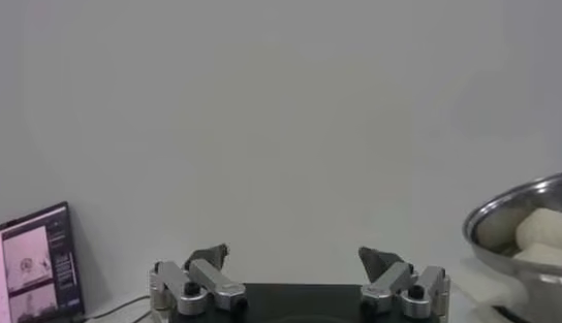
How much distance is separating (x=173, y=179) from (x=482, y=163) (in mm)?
649

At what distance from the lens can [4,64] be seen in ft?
2.693

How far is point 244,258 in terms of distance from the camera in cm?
75.0

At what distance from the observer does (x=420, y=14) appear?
2.163 ft

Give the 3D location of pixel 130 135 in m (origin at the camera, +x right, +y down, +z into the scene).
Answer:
(-0.345, -0.059, 0.779)

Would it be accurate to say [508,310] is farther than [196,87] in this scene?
No

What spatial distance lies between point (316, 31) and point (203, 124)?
31.0 cm

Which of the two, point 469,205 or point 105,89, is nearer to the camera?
point 469,205

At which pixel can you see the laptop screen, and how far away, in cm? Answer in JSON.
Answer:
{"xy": [10, 276], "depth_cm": 79.1}

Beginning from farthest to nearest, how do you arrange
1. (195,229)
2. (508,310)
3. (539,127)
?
(195,229) → (539,127) → (508,310)

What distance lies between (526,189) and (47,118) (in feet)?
3.214

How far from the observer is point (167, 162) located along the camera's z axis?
76.8 centimetres

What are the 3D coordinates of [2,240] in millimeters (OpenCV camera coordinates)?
(-678, 193, 815)

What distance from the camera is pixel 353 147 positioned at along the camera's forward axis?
2.297 ft

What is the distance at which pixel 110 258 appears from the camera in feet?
2.628

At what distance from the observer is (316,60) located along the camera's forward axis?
702 mm

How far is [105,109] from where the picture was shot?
78.6 cm

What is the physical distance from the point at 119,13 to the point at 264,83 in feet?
1.224
